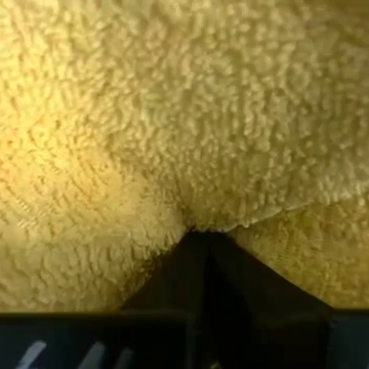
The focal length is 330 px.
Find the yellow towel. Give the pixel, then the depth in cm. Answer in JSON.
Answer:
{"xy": [46, 133], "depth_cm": 9.8}

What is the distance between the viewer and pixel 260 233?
10.6cm

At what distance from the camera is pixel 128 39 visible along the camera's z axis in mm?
90

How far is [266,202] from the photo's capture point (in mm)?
103

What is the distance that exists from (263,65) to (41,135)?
0.07 metres

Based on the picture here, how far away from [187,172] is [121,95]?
3.0 cm

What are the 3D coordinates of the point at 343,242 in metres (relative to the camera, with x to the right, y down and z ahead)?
(0.048, 0.018, 0.102)

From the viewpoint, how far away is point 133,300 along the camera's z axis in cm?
6.2

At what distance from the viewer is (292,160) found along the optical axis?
99 millimetres

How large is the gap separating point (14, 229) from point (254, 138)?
76mm

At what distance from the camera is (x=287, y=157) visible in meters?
0.10

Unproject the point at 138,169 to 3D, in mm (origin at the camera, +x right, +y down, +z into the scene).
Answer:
(-14, -5, 104)

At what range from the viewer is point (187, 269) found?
75 millimetres

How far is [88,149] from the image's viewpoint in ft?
0.33

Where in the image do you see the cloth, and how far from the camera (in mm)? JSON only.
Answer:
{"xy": [184, 210], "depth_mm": 106}
